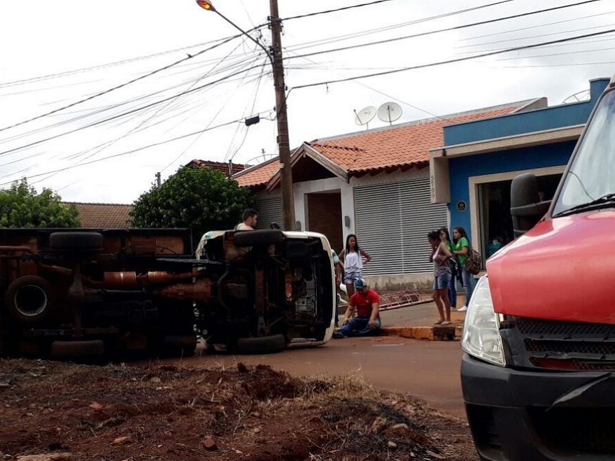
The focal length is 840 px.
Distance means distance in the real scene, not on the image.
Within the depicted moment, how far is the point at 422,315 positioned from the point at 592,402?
40.9 feet

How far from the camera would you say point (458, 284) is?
19.3 m

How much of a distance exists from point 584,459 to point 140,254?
7.64 m

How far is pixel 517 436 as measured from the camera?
313 centimetres

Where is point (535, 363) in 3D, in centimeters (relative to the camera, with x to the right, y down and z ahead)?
(85, 50, 312)

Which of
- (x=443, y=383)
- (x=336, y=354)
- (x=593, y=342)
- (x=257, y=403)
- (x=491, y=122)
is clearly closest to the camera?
(x=593, y=342)

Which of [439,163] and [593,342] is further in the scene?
[439,163]

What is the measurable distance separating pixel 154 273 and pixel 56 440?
202 inches

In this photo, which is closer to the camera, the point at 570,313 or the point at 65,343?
the point at 570,313

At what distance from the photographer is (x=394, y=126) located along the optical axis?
27286mm

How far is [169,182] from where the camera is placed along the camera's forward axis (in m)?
24.9

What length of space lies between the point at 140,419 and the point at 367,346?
23.5ft

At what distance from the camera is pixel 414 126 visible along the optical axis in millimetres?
26386

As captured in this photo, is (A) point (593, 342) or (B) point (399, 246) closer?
(A) point (593, 342)

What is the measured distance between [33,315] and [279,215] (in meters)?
16.3

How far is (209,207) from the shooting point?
2413 cm

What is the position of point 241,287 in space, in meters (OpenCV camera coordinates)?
(-0.82, 0.71, 10.37)

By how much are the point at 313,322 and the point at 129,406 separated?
19.0ft

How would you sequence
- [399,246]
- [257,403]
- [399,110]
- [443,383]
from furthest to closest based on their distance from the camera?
[399,110] → [399,246] → [443,383] → [257,403]

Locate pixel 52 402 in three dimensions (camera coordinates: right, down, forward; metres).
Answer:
(-1.84, 1.24, 6.09)

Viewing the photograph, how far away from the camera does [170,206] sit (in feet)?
80.5

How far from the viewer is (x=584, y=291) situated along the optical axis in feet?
10.0

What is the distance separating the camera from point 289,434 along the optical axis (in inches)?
194
